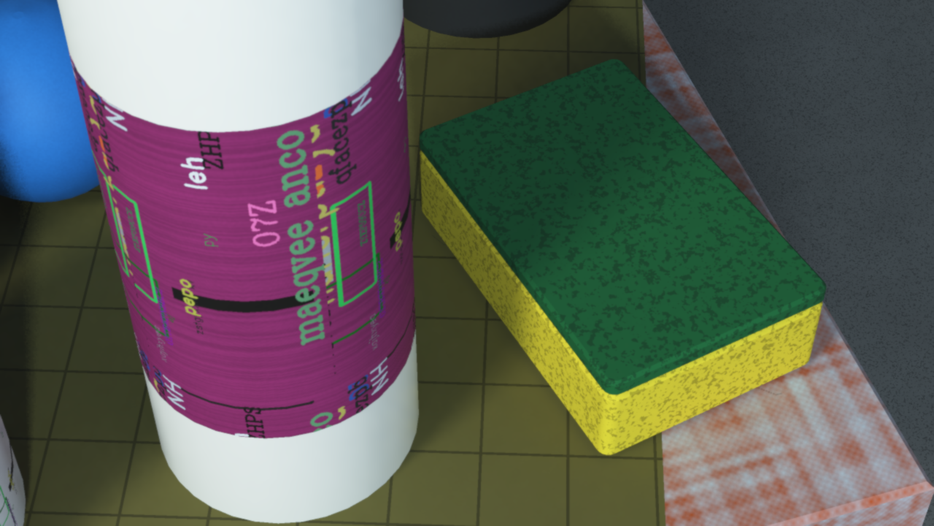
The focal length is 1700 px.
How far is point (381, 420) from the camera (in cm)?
45.9
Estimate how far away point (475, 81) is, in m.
0.59
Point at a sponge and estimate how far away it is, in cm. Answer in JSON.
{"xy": [618, 253], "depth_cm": 49.1}
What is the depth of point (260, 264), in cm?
39.1
